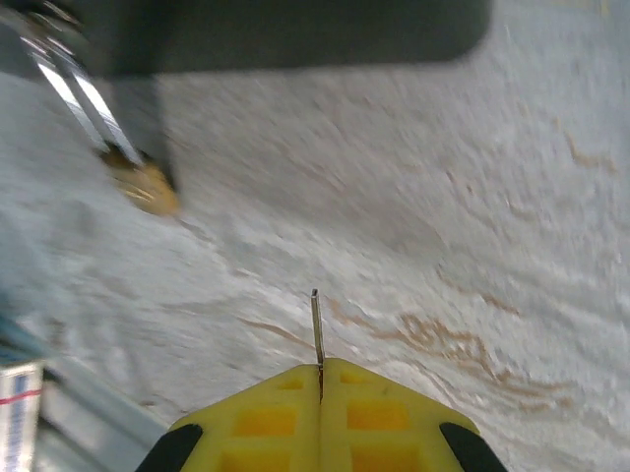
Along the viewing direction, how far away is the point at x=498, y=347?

Around 11.6 cm

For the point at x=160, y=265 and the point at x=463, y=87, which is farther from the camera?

The point at x=160, y=265

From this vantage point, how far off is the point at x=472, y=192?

Around 11.7 cm

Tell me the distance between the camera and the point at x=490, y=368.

Around 11.7 cm

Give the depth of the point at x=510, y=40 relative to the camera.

Around 11.0 cm

